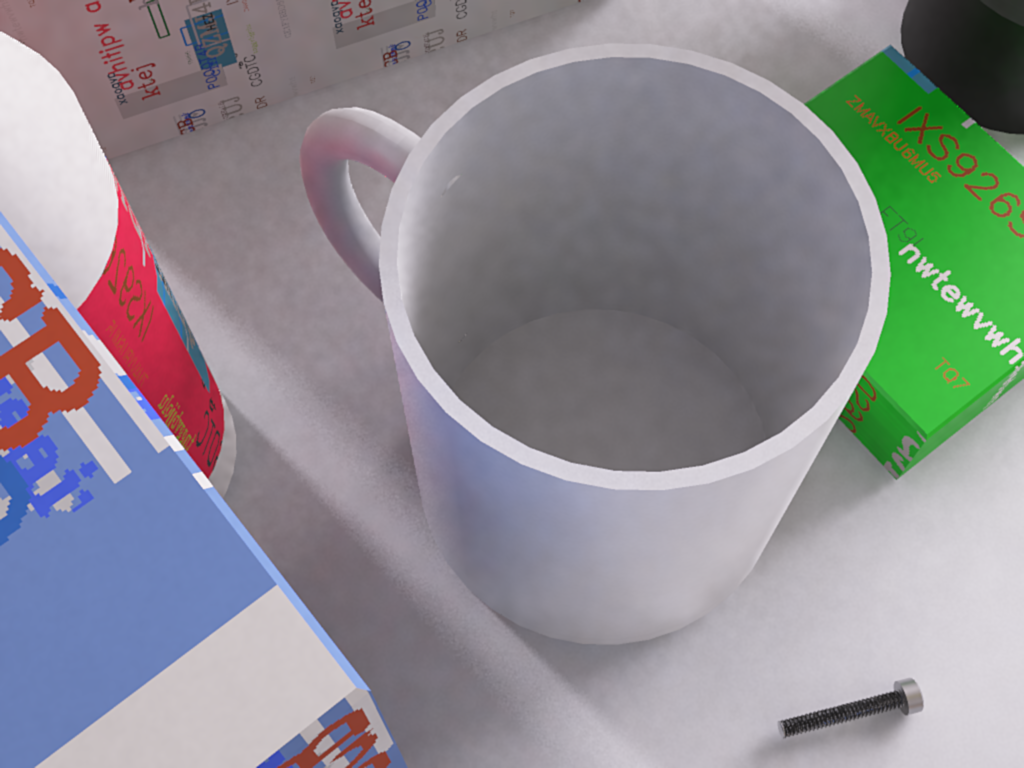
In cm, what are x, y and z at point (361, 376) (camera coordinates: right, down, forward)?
(-3.7, -0.2, 33.1)

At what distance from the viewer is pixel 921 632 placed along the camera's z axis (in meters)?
0.305

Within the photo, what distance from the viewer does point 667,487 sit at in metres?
0.210

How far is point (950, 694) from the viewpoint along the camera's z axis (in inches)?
11.79

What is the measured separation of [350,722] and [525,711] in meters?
0.187

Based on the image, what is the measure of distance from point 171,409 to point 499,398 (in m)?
0.084

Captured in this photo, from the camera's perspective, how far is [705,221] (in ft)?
0.935

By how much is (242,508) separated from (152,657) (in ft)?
0.677

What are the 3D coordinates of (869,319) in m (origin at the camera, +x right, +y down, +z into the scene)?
(0.058, -0.011, 0.222)

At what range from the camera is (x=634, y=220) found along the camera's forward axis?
29.4cm

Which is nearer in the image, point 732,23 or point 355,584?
point 355,584

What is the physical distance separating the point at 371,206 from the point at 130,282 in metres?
0.123

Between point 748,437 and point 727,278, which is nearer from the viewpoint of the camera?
point 727,278

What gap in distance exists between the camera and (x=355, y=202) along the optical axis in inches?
11.62

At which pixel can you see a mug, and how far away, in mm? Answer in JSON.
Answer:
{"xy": [611, 322], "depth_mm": 332}

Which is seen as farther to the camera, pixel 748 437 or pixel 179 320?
pixel 748 437

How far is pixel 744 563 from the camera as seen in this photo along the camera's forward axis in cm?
28.2

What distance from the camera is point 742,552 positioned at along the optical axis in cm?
26.7
